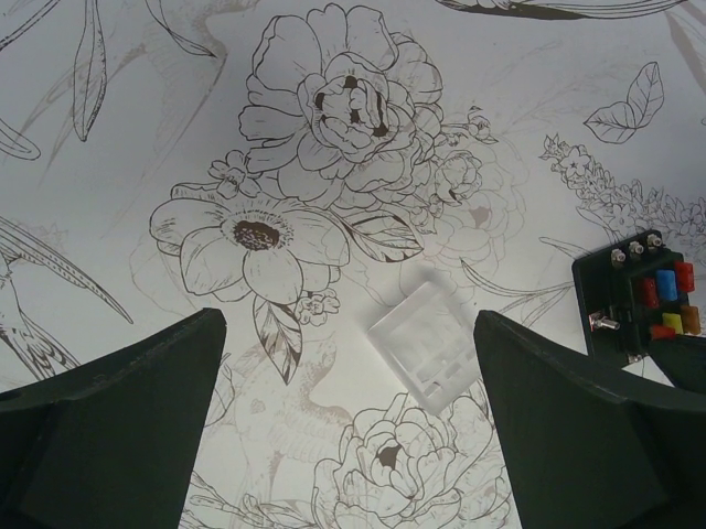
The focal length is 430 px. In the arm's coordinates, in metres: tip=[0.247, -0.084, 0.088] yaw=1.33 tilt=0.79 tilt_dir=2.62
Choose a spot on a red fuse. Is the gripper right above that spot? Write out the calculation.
Red fuse: at (682, 269)
Going straight down, the gripper lands at: (298, 280)
Offset right in the picture ≈ 0.236 m
Offset up in the picture ≈ 0.001 m
Picture right, in the arm's axes = (cos(yaw), sin(yaw)) = (cos(1.33), sin(1.33)) = (0.238, 0.971)
Picture up, in the arm's axes = (-sin(yaw), cos(yaw)) = (-0.971, 0.238)
Move = offset right · picture right + offset up · picture up = 0.236 · (0.238, 0.971) + 0.001 · (-0.971, 0.238) = (0.055, 0.229) m
Target = tip + move = (0.247, -0.084) + (0.055, 0.229) = (0.302, 0.145) m
Length of the move = √(0.055² + 0.229²) = 0.236 m
Lined up (within 0.02 m)? 0.236 ≥ 0.02, so no
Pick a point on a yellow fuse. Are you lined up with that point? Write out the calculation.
Yellow fuse: at (673, 320)
Going straight down, the gripper lands at: (298, 280)
Offset right in the picture ≈ 0.230 m
Offset up in the picture ≈ -0.030 m
Picture right, in the arm's axes = (cos(yaw), sin(yaw)) = (cos(1.33), sin(1.33)) = (0.238, 0.971)
Picture up, in the arm's axes = (-sin(yaw), cos(yaw)) = (-0.971, 0.238)
Move = offset right · picture right + offset up · picture up = 0.230 · (0.238, 0.971) + (-0.030) · (-0.971, 0.238) = (0.084, 0.216) m
Target = tip + move = (0.247, -0.084) + (0.084, 0.216) = (0.331, 0.132) m
Length of the move = √(0.084² + 0.216²) = 0.232 m
Lined up (within 0.02 m)? 0.232 ≥ 0.02, so no
